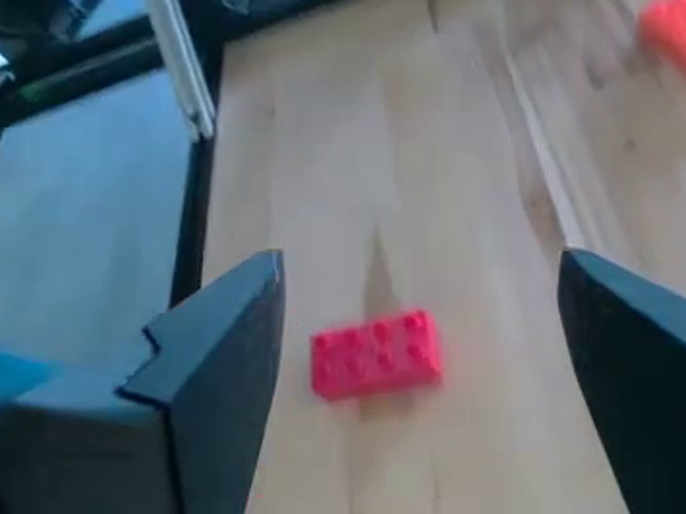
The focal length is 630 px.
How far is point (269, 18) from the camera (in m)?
0.548
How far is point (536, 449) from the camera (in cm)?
27.8
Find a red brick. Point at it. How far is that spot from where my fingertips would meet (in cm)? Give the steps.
Where the fingertips would meet: at (431, 274), depth ≈ 10.9 cm
Red brick: at (373, 354), depth ≈ 30.9 cm
Forward = object depth − fingertip depth = 30.9 − 10.9 = 20.0 cm
Right of the fingertips ≈ -0.9 cm
Down from the fingertips ≈ 7.4 cm
Straight-line distance = √(forward² + right² + down²) = √(20.0² + (-0.9)² + 7.4²) = 21.3 cm
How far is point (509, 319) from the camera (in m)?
0.318
